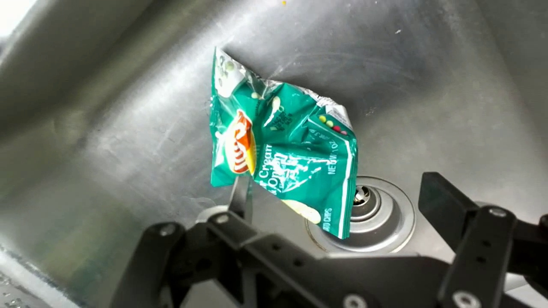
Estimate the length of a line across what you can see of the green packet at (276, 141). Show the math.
Physical span: about 12.5 cm
Opposite edges: (210, 114), (355, 175)
Apparent span = sqrt((355 - 210)^2 + (175 - 114)^2) = 157 px
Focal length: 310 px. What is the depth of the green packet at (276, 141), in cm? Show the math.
Distance = focal length * physical span / apparent span = 310 * 12.5 / 157 = 24.7 cm
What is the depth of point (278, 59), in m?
0.26
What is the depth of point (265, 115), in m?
0.24
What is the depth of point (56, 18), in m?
0.16
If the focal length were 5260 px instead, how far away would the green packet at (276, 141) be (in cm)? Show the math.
Distance = focal length * physical span / apparent span = 5260 * 12.5 / 157 = 418.8 cm
